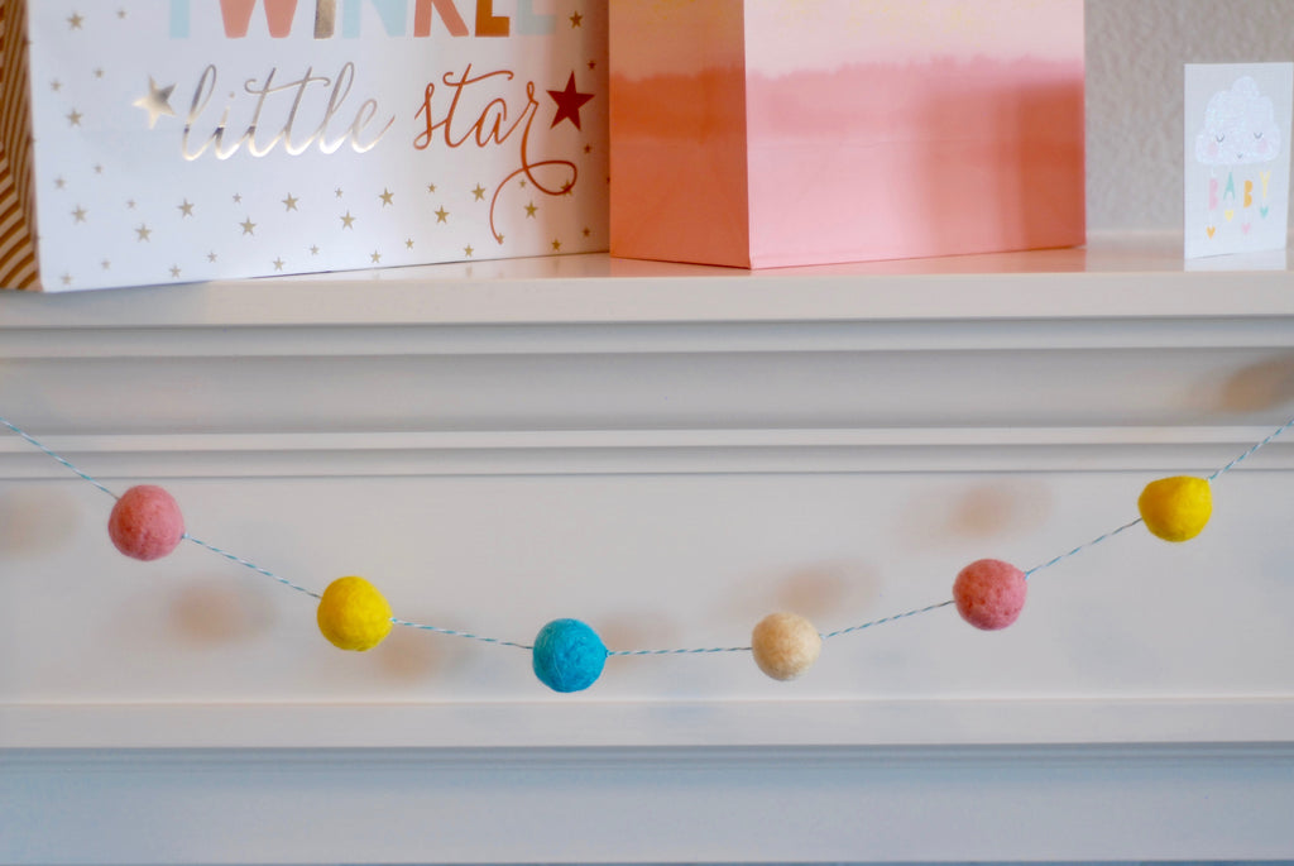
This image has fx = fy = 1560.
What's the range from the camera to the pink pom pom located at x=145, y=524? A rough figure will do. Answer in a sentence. It's roughly 51 centimetres from the lens.
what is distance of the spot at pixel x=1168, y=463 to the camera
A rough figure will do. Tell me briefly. Around 54 centimetres.
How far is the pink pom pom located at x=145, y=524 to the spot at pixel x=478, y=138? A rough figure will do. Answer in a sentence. I get 19 centimetres.
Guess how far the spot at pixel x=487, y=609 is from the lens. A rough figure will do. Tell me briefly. Roughly 55 centimetres from the viewpoint.
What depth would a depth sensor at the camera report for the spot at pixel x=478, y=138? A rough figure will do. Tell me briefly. 58 centimetres or so.
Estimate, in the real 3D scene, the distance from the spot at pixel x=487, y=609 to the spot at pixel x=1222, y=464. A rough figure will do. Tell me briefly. Straight line: 26 centimetres.
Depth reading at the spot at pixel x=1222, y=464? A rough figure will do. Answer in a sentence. I'd estimate 54 centimetres.
